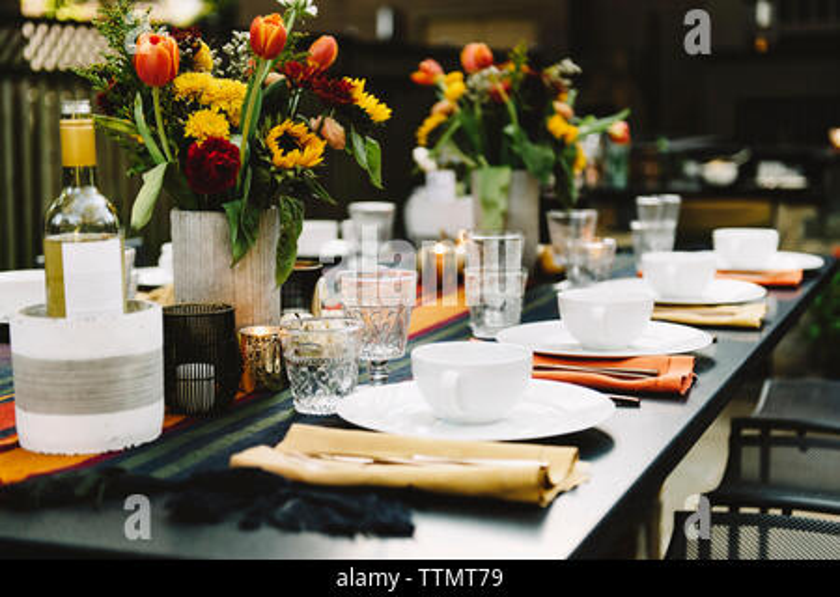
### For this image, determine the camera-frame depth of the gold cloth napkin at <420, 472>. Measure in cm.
140.9 centimeters

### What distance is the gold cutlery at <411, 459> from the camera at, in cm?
145.9 centimeters

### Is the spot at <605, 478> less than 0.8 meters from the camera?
no

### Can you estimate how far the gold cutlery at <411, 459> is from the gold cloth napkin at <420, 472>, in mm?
51 millimeters

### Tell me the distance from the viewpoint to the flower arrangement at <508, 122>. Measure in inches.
111.5 inches

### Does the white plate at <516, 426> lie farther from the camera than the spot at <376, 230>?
no

